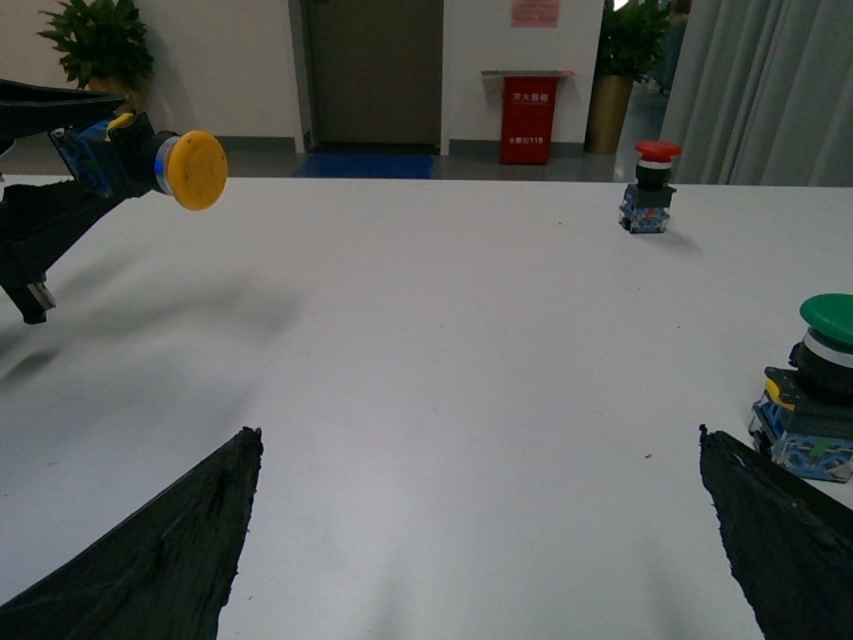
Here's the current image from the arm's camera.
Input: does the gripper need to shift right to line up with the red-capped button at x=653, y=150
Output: Yep.
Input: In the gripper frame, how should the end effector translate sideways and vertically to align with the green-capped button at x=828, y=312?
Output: Right by 144 mm; down by 25 mm.
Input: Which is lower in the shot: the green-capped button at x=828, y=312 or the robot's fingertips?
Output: The robot's fingertips.
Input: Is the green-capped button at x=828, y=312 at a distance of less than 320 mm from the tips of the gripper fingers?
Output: Yep.
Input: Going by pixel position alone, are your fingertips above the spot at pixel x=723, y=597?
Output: Yep.
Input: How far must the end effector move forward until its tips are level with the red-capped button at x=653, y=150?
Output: 387 mm.
